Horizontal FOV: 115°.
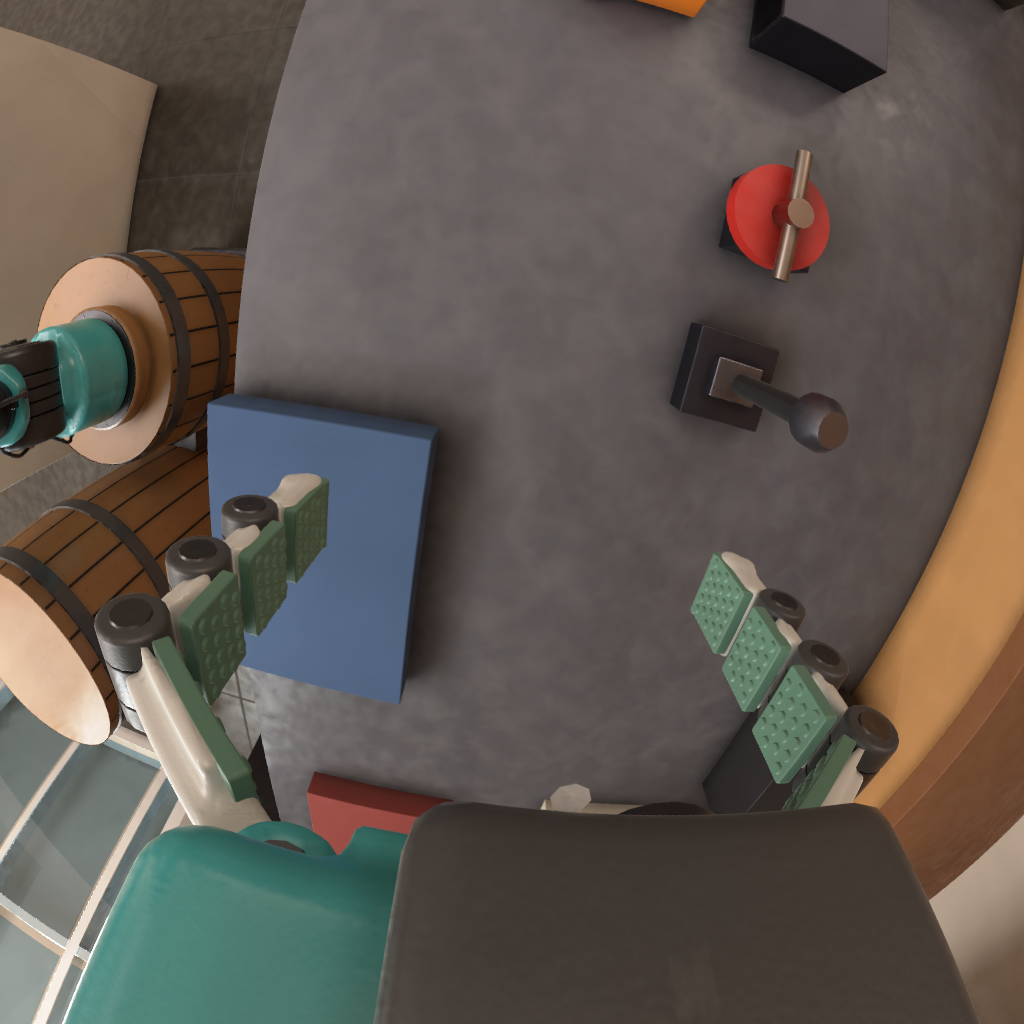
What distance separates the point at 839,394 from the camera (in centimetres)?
49.9

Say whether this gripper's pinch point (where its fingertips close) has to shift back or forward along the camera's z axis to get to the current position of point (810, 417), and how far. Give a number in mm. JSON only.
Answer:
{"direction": "forward", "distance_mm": 147}

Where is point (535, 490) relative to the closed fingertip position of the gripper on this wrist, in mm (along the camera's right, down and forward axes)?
(23, -34, 405)

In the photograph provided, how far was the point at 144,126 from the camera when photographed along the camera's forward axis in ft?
3.233

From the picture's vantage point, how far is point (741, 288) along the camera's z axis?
458 millimetres

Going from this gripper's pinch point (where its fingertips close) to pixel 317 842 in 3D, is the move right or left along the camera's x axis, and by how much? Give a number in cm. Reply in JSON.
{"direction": "left", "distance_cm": 2.5}

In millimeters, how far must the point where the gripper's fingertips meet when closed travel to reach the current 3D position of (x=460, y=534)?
433

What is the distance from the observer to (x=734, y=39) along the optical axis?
33.8 cm

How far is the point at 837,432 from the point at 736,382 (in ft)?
0.501

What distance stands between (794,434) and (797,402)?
0.074 ft

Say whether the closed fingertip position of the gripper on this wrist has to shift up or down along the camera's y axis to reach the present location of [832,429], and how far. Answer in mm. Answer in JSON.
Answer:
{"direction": "up", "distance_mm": 66}

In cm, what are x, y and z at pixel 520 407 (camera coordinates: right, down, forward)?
(0.9, -10.7, 51.7)

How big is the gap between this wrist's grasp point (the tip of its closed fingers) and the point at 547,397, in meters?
0.387

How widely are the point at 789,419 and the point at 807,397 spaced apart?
0.069 feet

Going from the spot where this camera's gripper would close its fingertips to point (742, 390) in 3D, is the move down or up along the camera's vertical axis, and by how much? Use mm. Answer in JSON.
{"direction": "up", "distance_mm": 119}

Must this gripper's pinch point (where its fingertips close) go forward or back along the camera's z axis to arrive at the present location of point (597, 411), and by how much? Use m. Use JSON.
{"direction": "forward", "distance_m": 0.368}

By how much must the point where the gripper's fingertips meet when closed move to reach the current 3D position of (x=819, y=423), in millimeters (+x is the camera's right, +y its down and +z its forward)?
(199, -69, 141)

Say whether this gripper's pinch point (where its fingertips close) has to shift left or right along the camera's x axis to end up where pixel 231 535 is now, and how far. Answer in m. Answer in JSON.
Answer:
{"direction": "left", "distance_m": 0.067}

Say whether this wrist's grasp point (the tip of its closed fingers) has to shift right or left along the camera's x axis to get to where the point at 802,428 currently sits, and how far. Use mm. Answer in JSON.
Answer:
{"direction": "right", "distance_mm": 193}

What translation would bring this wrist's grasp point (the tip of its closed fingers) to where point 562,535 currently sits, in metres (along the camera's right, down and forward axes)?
(0.054, 0.016, 0.427)
